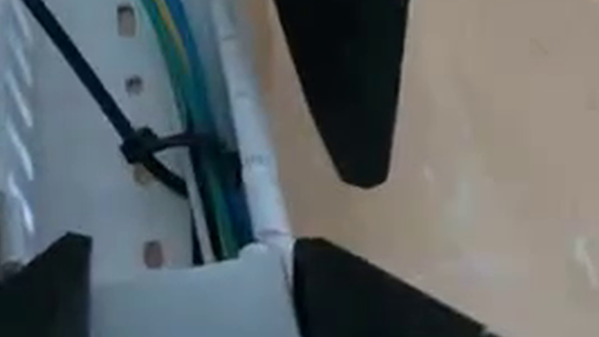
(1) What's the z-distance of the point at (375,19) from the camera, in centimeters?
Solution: About 12.4 centimeters from the camera.
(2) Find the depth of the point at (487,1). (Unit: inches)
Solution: Estimated at 7.8 inches.
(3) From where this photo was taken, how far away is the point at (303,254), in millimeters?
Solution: I'd say 104 millimeters.
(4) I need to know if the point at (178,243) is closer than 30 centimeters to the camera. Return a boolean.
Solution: true
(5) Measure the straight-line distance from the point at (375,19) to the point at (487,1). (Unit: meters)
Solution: About 0.084 meters.
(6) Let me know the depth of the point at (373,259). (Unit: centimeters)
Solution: It's about 15.6 centimeters away.
